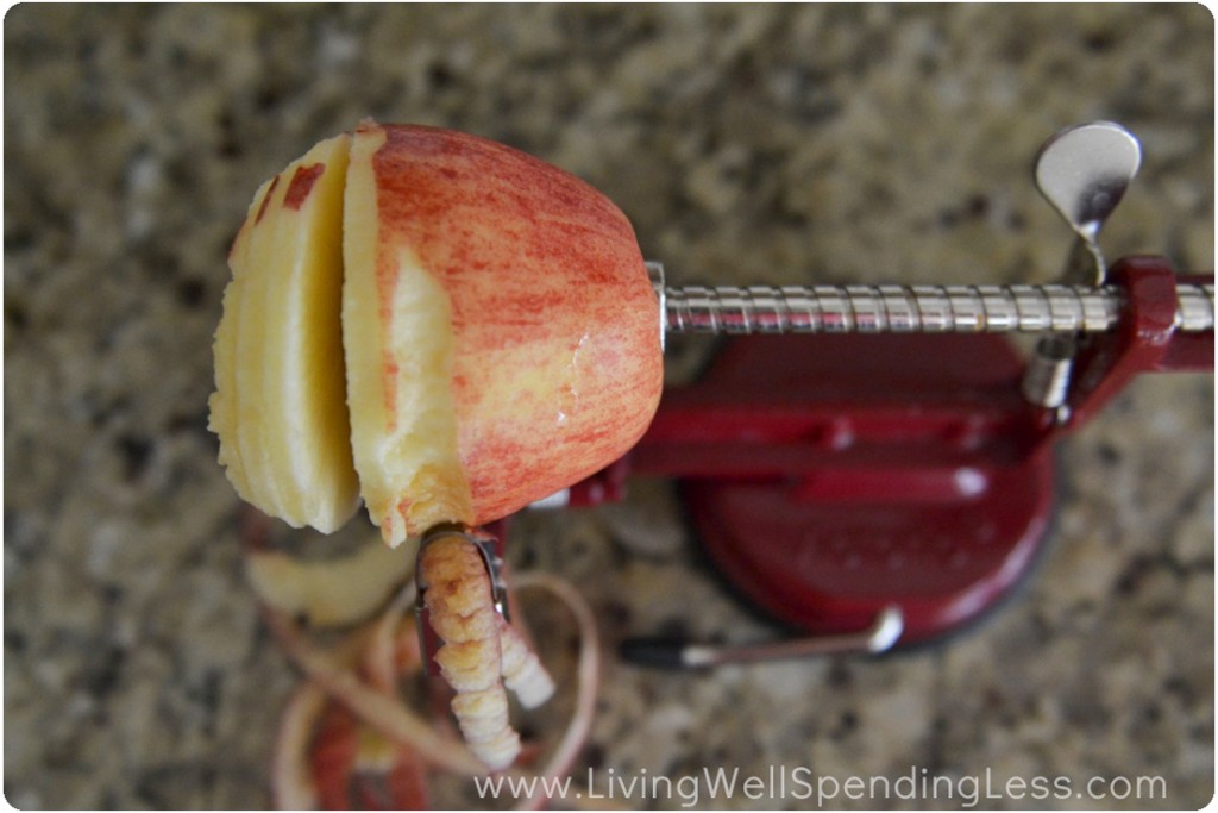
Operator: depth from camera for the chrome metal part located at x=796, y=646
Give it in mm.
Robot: 294 millimetres.
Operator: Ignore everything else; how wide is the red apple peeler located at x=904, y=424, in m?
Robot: 0.080 metres.
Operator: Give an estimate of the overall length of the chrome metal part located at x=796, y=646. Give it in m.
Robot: 0.057 metres.
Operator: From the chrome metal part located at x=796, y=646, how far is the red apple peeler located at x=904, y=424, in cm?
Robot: 5.8 centimetres.
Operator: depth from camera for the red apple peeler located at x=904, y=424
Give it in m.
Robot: 0.278 metres.
